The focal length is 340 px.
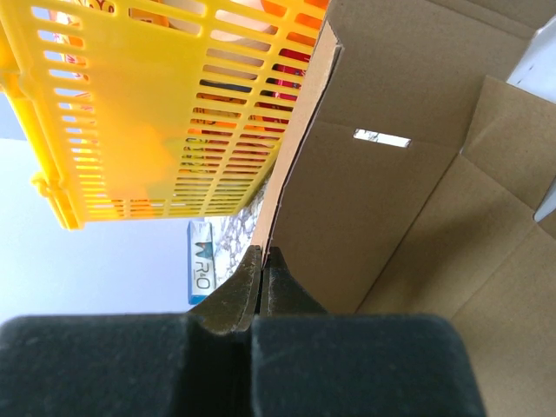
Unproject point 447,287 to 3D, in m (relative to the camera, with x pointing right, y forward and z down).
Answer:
(0.082, 0.165, 0.038)

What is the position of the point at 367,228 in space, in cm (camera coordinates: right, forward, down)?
(4.6, 18.0, 0.9)

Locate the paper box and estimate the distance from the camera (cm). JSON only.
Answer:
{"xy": [390, 191], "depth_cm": 17.0}

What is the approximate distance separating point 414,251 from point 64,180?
12.90 inches

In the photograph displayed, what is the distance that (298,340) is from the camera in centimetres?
3.2

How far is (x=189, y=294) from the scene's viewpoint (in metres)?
0.66

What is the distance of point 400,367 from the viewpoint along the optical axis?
0.03m

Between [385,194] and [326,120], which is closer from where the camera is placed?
[326,120]

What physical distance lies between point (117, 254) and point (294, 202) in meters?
0.76

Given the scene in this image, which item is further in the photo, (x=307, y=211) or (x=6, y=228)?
(x=6, y=228)

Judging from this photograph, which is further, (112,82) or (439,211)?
(112,82)

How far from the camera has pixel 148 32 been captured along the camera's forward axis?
0.21 m

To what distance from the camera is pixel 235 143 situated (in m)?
0.34

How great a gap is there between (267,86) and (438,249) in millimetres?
180

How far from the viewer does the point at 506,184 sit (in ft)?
0.47

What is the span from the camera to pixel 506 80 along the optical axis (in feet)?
0.48

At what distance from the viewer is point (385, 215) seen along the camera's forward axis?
0.18 m

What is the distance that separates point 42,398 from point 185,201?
43.1 cm
